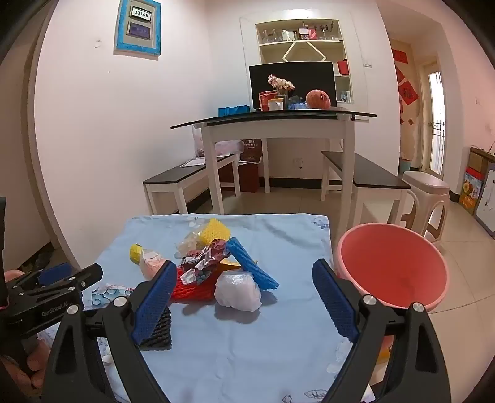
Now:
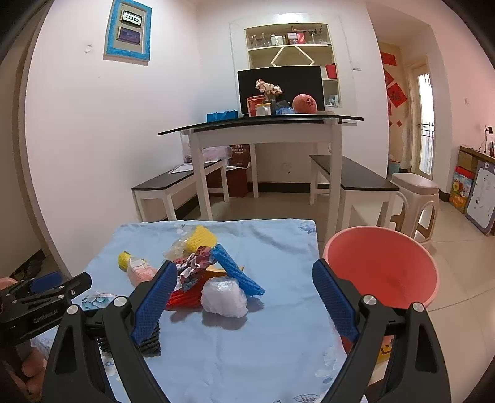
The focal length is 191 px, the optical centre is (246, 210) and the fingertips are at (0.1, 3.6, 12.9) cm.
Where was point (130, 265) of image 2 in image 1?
[143, 257]
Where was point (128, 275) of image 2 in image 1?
[141, 267]
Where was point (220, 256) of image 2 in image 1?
[235, 249]
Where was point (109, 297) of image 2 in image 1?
[120, 289]
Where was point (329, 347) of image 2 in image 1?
[340, 343]
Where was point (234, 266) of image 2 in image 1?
[249, 259]
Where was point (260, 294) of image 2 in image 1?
[274, 287]
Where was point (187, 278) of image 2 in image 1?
[201, 270]
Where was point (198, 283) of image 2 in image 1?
[212, 275]
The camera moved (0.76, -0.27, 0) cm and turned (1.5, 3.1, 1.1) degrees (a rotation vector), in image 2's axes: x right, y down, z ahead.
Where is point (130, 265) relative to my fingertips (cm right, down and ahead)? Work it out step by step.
Same point in image 1: (143, 257)
Lens distortion: too large to triangulate
Estimated depth ≈ 23.6 cm
Right of the camera ≈ -17.1 cm
Down from the camera ≈ 8.1 cm
Offset = (right, down, depth) − fingertips = (-17.1, 8.1, 23.6) − (0.1, 3.6, 12.9) = (-17.2, 4.5, 10.7) cm
Would closing now pinch that exact spot? no
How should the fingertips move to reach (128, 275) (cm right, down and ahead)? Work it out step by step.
Same point in image 1: (141, 267)
Lens distortion: too large to triangulate
Estimated depth ≈ 24.0 cm
Right of the camera ≈ -18.0 cm
Down from the camera ≈ 9.9 cm
Offset = (right, down, depth) − fingertips = (-18.0, 9.9, 24.0) − (0.1, 3.6, 12.9) = (-18.1, 6.3, 11.1) cm
Would closing now pinch that exact spot? no
